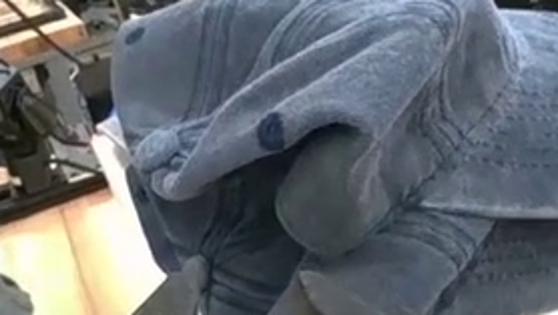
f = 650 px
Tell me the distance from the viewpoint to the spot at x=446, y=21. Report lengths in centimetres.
Around 16.1 centimetres
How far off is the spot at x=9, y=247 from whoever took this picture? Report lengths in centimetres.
Around 67.2 centimetres
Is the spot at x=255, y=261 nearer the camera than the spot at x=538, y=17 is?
Yes
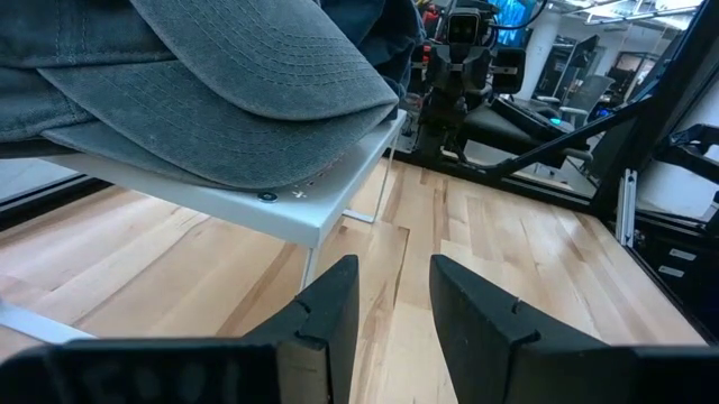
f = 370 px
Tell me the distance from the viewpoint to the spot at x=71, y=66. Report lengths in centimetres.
Around 15.5 centimetres
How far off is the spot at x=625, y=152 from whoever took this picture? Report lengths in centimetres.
Around 63.5 centimetres
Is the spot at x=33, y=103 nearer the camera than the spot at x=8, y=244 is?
Yes
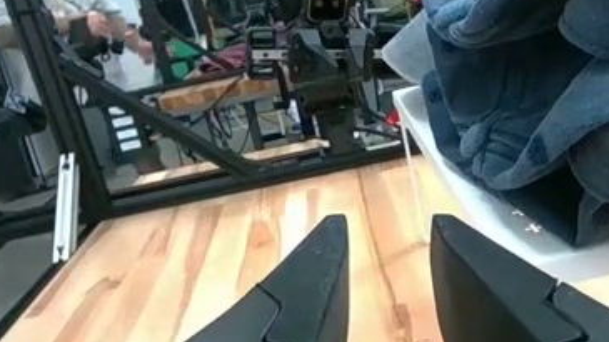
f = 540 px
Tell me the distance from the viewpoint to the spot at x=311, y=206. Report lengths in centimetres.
Around 68.9 centimetres
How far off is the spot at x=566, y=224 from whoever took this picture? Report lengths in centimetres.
Around 19.1 centimetres
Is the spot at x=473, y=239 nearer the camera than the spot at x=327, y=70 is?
Yes
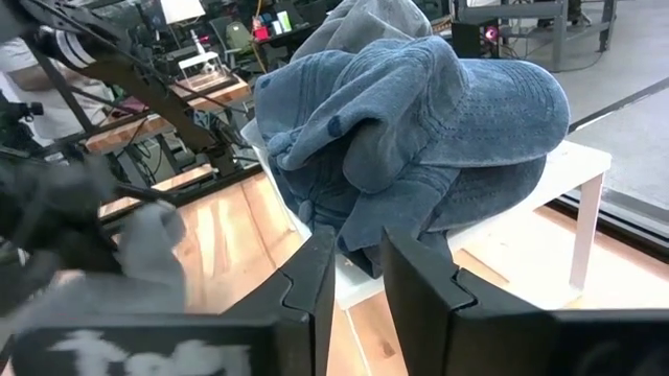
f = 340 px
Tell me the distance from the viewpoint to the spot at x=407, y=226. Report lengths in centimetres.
Around 15.3 centimetres
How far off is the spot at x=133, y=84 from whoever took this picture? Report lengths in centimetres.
Around 51.6 centimetres
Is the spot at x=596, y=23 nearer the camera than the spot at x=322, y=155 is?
No
